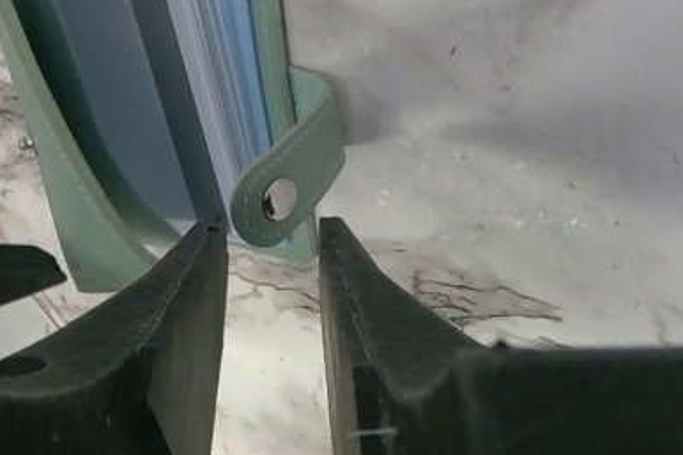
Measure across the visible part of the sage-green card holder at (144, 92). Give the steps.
Physical span: about 6.9 cm
Opposite edges: (28, 127), (286, 47)
Span in pixels = sqrt((286 - 28)^2 + (127 - 47)^2) = 270 px
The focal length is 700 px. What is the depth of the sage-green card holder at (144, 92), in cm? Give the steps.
Depth = focal length * physical span / span in pixels = 700 * 6.9 / 270 = 17.9 cm
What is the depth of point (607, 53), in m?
0.139
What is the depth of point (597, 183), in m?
0.151
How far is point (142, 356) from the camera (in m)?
0.077
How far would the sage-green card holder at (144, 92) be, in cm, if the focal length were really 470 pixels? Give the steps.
Depth = focal length * physical span / span in pixels = 470 * 6.9 / 270 = 12.0 cm
